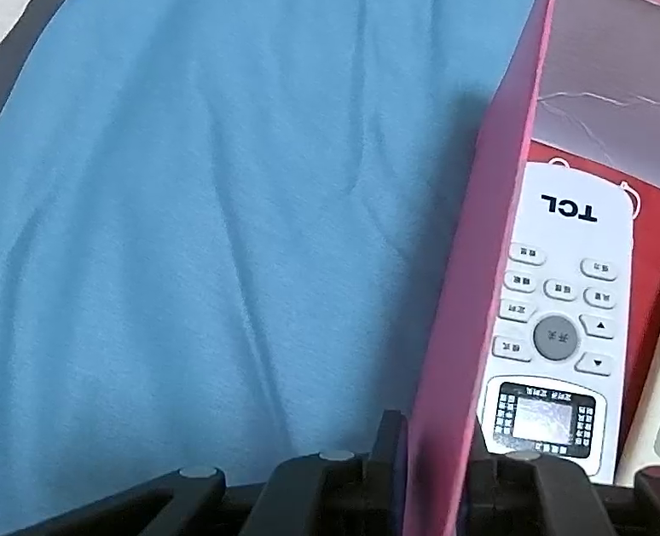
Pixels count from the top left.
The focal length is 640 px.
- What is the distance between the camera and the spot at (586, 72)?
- The spot at (586, 72) sits 23.4 cm from the camera.
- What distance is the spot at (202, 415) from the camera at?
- The camera sees the spot at (202, 415) at a depth of 21.9 cm.
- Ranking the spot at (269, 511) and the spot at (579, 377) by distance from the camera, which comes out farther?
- Of the spot at (269, 511) and the spot at (579, 377), the one with the larger depth is the spot at (579, 377).
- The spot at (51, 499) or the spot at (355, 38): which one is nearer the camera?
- Between the spot at (51, 499) and the spot at (355, 38), the one more in the foreground is the spot at (51, 499).
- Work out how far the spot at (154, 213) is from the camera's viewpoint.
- In camera coordinates, the spot at (154, 213) has a depth of 25.0 cm.
